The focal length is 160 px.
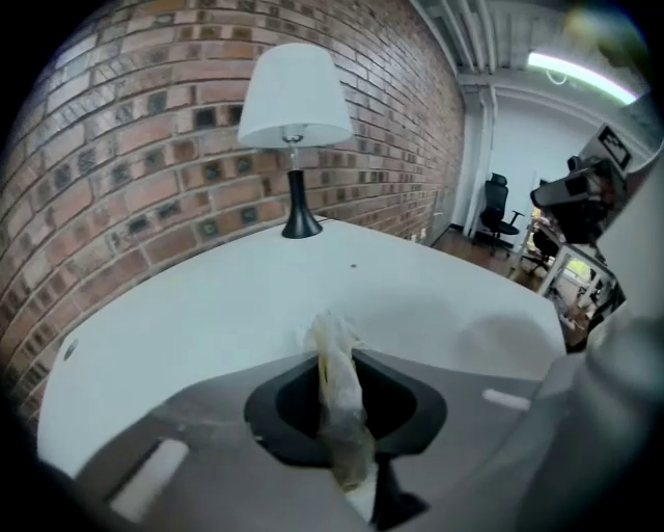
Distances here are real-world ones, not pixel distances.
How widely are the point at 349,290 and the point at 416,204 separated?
1.14 m

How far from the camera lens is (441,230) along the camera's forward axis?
6.702 feet

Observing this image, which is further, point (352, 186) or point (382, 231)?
point (382, 231)

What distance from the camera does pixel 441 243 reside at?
2.07 m

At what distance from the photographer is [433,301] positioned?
0.16 metres

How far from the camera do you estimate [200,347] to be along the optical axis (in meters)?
0.12

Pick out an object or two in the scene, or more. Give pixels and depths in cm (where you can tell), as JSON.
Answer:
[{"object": "white-shaded lamp", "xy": [295, 135], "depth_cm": 23.7}, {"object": "brick wall", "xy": [125, 156]}, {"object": "crumpled white tissue", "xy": [337, 388]}, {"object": "tabletop", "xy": [206, 312], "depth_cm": 15.5}]

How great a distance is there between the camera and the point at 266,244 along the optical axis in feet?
1.00

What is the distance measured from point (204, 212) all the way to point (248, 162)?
0.493 feet

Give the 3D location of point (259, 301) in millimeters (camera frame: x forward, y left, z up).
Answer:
(171, 90, -36)

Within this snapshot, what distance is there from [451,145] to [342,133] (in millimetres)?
2037

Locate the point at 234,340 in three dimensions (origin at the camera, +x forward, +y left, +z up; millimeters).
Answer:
(127, 97, -66)

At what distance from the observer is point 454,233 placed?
2.42 metres

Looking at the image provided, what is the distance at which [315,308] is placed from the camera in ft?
0.53

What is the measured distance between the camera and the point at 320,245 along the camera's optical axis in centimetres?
28.7

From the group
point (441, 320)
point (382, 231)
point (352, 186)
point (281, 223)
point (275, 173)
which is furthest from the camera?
point (382, 231)

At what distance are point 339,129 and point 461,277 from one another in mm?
296

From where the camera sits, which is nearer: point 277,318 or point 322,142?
point 277,318
